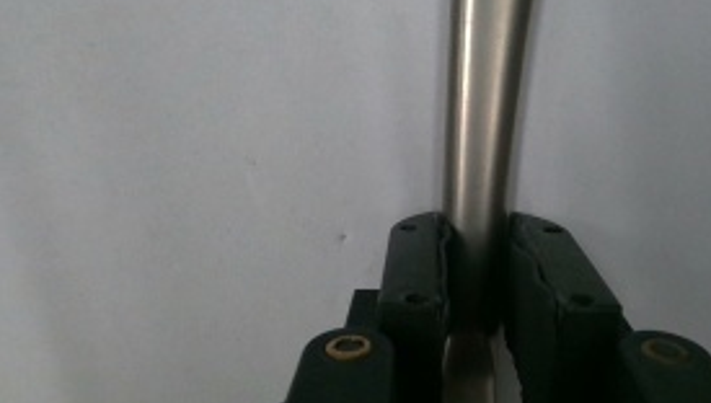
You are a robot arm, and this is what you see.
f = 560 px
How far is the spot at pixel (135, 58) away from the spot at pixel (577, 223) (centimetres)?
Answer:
8.4
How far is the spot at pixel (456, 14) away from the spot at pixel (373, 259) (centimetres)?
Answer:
4.6
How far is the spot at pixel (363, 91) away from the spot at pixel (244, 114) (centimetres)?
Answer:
2.2
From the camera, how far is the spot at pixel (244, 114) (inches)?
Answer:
4.1
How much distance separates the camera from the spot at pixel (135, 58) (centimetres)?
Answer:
10.5
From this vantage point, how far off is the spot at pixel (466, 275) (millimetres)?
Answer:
87
